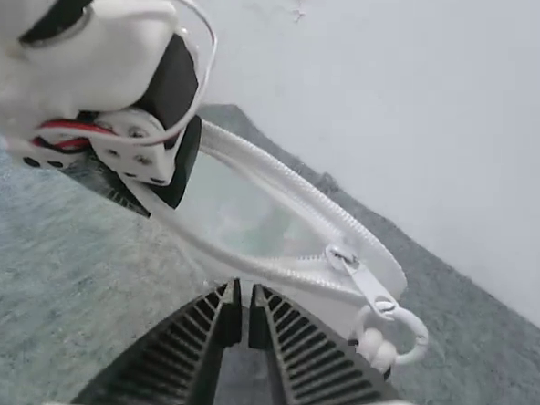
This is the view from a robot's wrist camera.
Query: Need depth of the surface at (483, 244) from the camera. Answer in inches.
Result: 15.6
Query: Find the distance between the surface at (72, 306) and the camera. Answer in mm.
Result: 300
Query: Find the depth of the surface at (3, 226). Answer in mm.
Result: 348
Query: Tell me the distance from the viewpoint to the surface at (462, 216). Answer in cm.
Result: 40.5
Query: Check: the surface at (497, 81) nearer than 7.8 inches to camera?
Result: no
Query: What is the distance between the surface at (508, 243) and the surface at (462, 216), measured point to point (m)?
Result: 0.047
